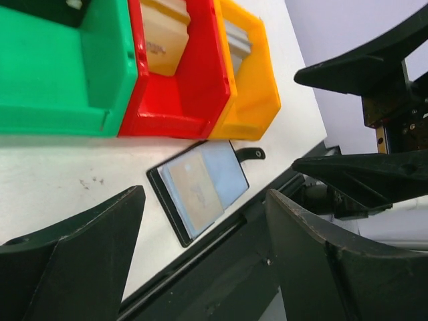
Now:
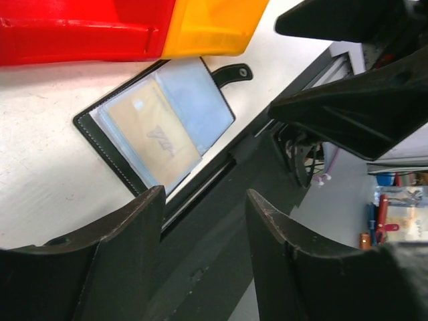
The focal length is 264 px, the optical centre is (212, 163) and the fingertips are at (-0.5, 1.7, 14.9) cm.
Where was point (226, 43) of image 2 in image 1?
[247, 133]
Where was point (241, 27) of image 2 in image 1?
[259, 123]
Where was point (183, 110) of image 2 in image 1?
[215, 175]
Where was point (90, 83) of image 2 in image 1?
[159, 149]
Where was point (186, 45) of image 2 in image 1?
[223, 132]
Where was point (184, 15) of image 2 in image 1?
[227, 114]
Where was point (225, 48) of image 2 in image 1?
[247, 136]
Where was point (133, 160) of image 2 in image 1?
[179, 205]
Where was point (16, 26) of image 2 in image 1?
[142, 116]
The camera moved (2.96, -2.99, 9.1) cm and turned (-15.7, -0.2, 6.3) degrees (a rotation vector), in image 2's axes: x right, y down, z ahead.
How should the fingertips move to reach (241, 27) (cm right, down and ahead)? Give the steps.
In image 1: (259, 123)
Lens distortion: small, but there's too little parallax to triangulate reliably
Depth ≈ 28.0 cm
Right of the camera ≈ 3.1 cm
Down from the camera ≈ -14.6 cm
From the fingertips = (right, down, depth) - fingertips = (3.1, -14.6, 28.0) - (-0.5, 1.7, 14.9) = (3.6, -16.3, 13.1) cm
Is that point where the fingertips would close? no
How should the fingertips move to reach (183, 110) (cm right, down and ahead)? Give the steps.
In image 1: (215, 175)
Lens distortion: small
Without the rotation = (215, 175) rotated by (15.7, 0.2, -6.3) degrees = (213, 101)
Shift in x = 213 - 183 = 30 px
Pixels from centre = 213 - 212 = 1 px
Depth = (focal length × move right - pixels from centre × move ahead) / shift = (264 × 2.96 - 1 × 9.1) / 30 = (781.44 - 9.1) / 30 = 772.34 / 30 = 25.7 cm
Right of the camera = (x - centre x) × depth / focal length = (183 - 212) × 25.7 / 264 = -2.8 cm
Down from the camera = (y - centre y) × depth / focal length = (110 - 163) × 25.7 / 264 = -5.2 cm
From the fingertips = (right, down, depth) - fingertips = (-2.8, -5.2, 25.7) - (-0.5, 1.7, 14.9) = (-2.3, -6.9, 10.8) cm
Is that point where the fingertips would close? no
